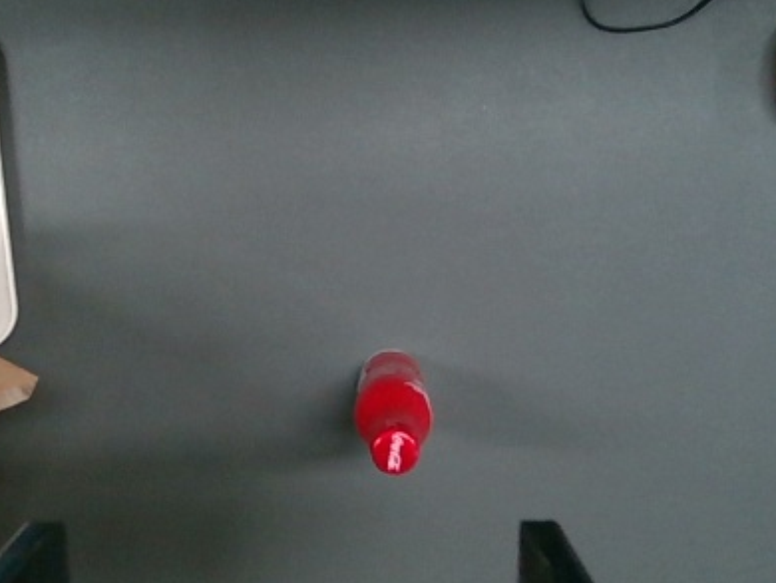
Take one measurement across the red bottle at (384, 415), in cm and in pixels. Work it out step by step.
True size ≈ 5.3 cm
Edge pixels: (354, 425), (430, 400)
Apparent size = sqrt((430 - 354)^2 + (425 - 400)^2) = 80 px
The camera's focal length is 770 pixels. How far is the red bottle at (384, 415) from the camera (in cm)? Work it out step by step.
Distance from the camera = focal length * true size / apparent size = 770 * 5.3 / 80 = 51.0 cm
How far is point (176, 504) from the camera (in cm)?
64.2
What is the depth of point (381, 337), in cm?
62.2
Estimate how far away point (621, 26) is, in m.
0.593
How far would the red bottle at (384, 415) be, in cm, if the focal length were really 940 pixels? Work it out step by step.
Distance from the camera = focal length * true size / apparent size = 940 * 5.3 / 80 = 62.3 cm
